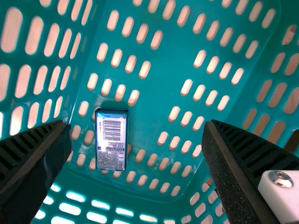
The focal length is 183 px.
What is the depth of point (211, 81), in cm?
22.7
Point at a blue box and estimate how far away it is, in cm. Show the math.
Position in the image: (112, 140)
Edge pixels: (111, 108), (111, 170)
Size in pixels = 170 − 108 = 62 px
Real size ≈ 7.7 cm
Distance from the camera = focal length × real size ÷ size in pixels = 183 × 7.7 ÷ 62 = 22.7 cm
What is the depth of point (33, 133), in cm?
9.6
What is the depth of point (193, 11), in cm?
20.5
